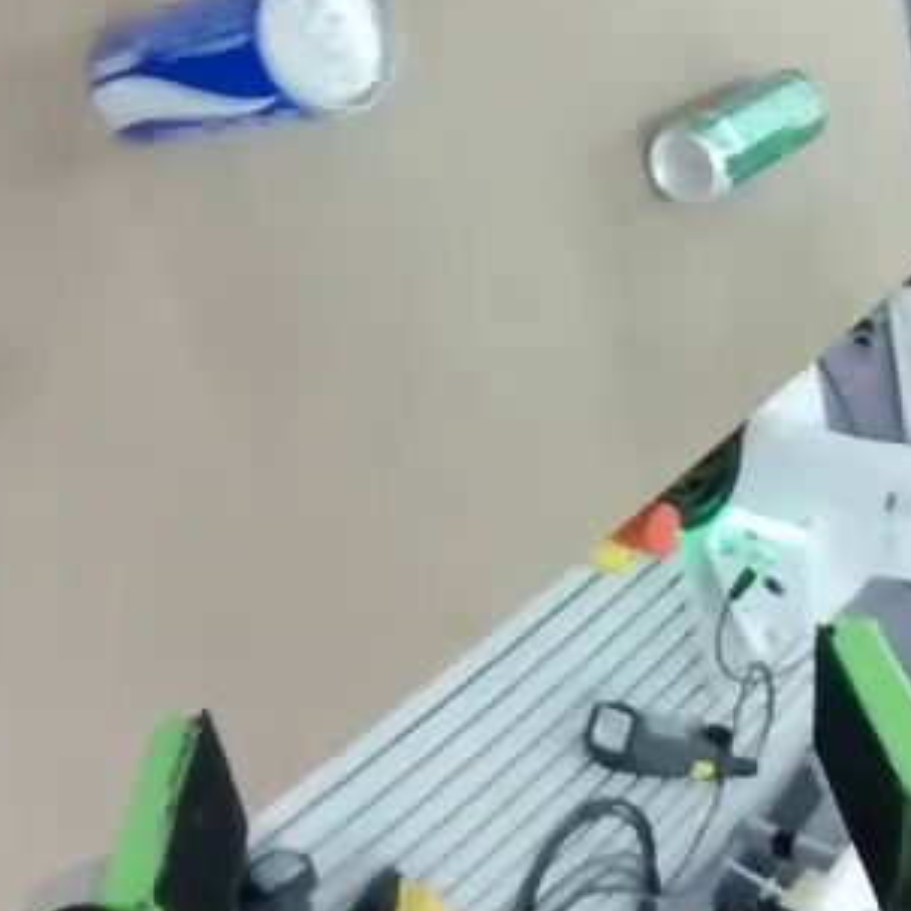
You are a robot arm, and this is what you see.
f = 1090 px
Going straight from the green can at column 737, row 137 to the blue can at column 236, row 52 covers 368 millimeters.
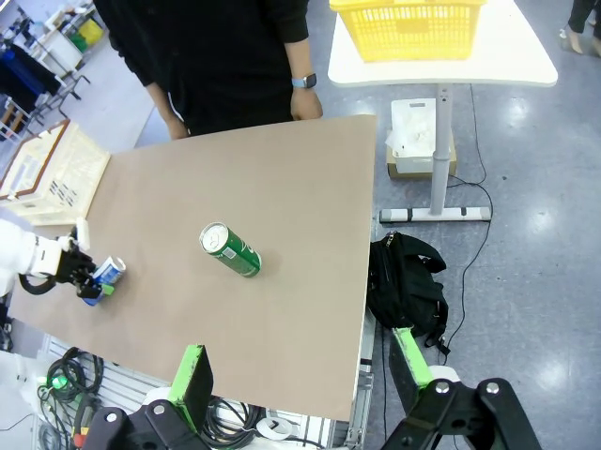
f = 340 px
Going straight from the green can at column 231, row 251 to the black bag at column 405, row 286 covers 694 millimeters.
